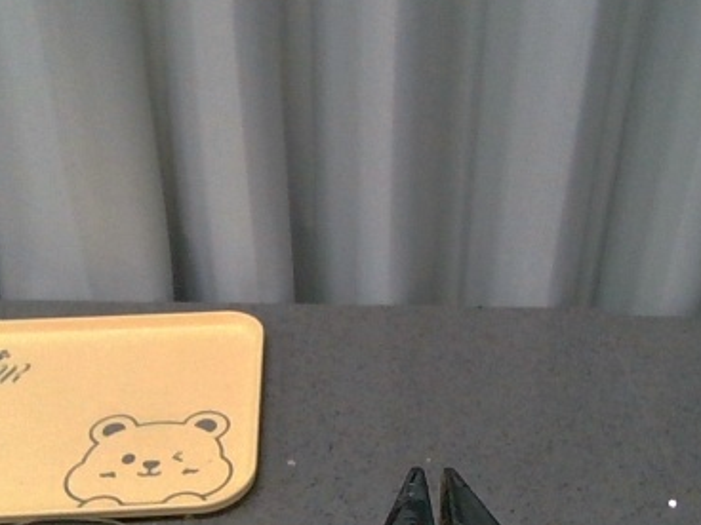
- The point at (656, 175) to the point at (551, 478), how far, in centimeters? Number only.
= 30.9
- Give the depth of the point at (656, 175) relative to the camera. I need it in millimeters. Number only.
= 658
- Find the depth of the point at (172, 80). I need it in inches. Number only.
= 24.6
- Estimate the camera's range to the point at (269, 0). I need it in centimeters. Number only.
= 60.0
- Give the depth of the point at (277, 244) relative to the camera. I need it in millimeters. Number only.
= 685
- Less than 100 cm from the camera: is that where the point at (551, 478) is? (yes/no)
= yes
